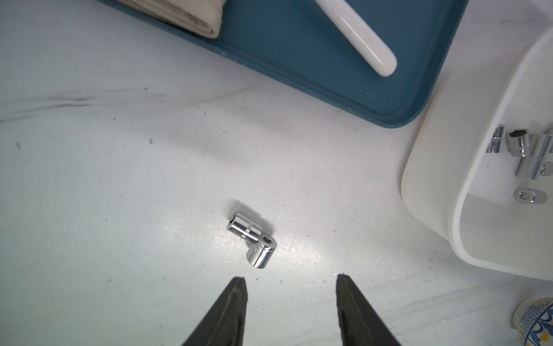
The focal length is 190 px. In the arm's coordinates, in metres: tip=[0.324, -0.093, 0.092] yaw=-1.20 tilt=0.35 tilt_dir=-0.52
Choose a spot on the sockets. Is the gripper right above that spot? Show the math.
Sockets: at (253, 240)
Where the gripper would land: (259, 212)
Offset right in the picture ≈ -0.008 m
Offset up in the picture ≈ -0.015 m
Picture right, in the arm's axes = (cos(yaw), sin(yaw)) = (cos(-1.20), sin(-1.20)) = (0.362, -0.932)
Picture up, in the arm's axes = (-sin(yaw), cos(yaw)) = (0.932, 0.362)
Move = offset right × picture right + offset up × picture up = -0.008 × (0.362, -0.932) + (-0.015) × (0.932, 0.362) = (-0.017, 0.002) m
Goal = tip + move = (0.324, -0.093) + (-0.017, 0.002) = (0.307, -0.091) m
Distance to move = √((-0.017)² + 0.002²) = 0.017 m
Lined up (within 0.02 m)? 0.017 < 0.02, so yes
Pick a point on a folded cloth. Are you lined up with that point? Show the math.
Folded cloth: at (185, 18)
Where the gripper would land: (259, 212)
Offset right in the picture ≈ -0.040 m
Offset up in the picture ≈ 0.124 m
Picture right, in the arm's axes = (cos(yaw), sin(yaw)) = (cos(-1.20), sin(-1.20)) = (0.362, -0.932)
Picture up, in the arm's axes = (-sin(yaw), cos(yaw)) = (0.932, 0.362)
Move = offset right × picture right + offset up × picture up = -0.040 × (0.362, -0.932) + 0.124 × (0.932, 0.362) = (0.101, 0.082) m
Goal = tip + move = (0.324, -0.093) + (0.101, 0.082) = (0.425, -0.011) m
Distance to move = √(0.101² + 0.082²) = 0.130 m
Lined up (within 0.02 m)? 0.130 ≥ 0.02, so no
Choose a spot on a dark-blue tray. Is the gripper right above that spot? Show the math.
Dark-blue tray: at (299, 53)
Where the gripper would land: (259, 212)
Offset right in the picture ≈ 0.032 m
Offset up in the picture ≈ 0.115 m
Picture right, in the arm's axes = (cos(yaw), sin(yaw)) = (cos(-1.20), sin(-1.20)) = (0.362, -0.932)
Picture up, in the arm's axes = (-sin(yaw), cos(yaw)) = (0.932, 0.362)
Move = offset right × picture right + offset up × picture up = 0.032 × (0.362, -0.932) + 0.115 × (0.932, 0.362) = (0.119, 0.012) m
Goal = tip + move = (0.324, -0.093) + (0.119, 0.012) = (0.443, -0.081) m
Distance to move = √(0.119² + 0.012²) = 0.120 m
Lined up (within 0.02 m)? 0.120 ≥ 0.02, so no
